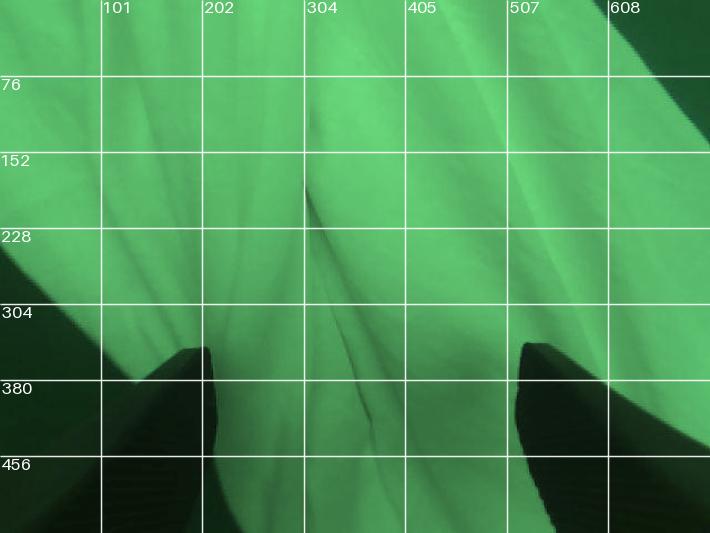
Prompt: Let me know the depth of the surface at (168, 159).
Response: 153 millimetres.

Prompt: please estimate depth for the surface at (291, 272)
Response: 154 millimetres.

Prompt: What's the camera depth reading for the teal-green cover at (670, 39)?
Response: 139 millimetres.

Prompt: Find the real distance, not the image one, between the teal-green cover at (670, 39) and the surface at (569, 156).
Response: 37 millimetres.

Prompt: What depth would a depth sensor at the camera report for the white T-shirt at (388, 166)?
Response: 151 millimetres.

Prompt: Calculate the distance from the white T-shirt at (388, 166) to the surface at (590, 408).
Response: 83 millimetres.

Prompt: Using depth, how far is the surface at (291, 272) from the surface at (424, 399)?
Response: 53 millimetres.

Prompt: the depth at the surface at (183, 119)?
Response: 149 millimetres.

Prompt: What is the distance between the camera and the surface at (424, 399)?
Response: 160 millimetres.

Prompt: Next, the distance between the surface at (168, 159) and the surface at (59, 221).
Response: 38 millimetres.

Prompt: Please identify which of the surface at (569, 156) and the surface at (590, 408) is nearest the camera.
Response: The surface at (590, 408).

